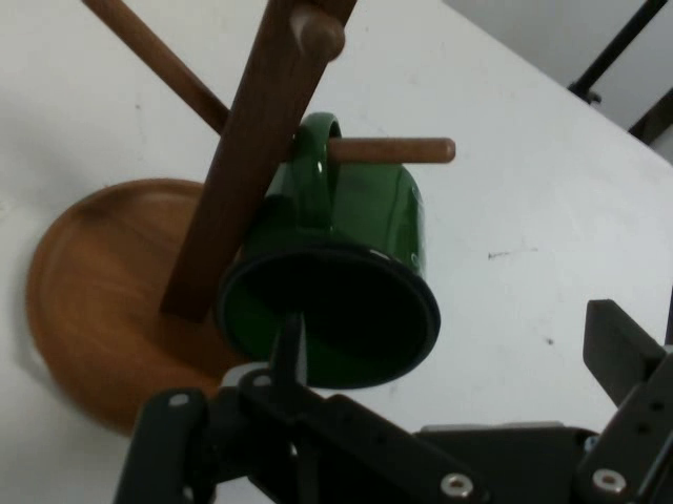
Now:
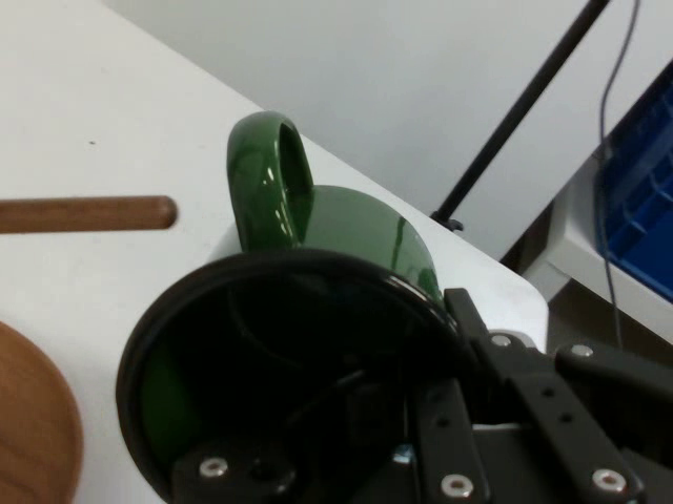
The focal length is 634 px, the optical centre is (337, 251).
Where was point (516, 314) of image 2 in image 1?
[654, 194]
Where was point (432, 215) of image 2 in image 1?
[571, 86]
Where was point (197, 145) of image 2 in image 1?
[363, 28]
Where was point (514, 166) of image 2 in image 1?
[659, 31]
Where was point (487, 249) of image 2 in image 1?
[619, 120]
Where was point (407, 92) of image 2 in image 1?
out of view
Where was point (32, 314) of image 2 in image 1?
hidden
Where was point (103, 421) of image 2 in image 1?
hidden
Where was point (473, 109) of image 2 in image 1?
out of view
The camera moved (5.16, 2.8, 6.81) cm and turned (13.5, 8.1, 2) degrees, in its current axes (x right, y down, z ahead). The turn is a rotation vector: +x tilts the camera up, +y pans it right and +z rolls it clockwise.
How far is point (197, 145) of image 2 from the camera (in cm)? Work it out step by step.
In image 1: (363, 28)
Lens distortion: small
Corrected for the turn = (363, 28) rotated by (-13.5, -8.1, -2) degrees = (269, 186)
Disparity in x = 269 - 197 = 72 px
Pixels from centre = 269 - 337 = -68 px
Depth = (focal length · move right - pixels from centre · move ahead) / disparity = (634 · 5.16 - (-68) · 6.81) / 72 = (3271.44 - (-463.08)) / 72 = 3734.52 / 72 = 51.9 cm
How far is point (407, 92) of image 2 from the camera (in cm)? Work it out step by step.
In image 1: out of view, so can't triangulate
Depth ≈ 95.5 cm
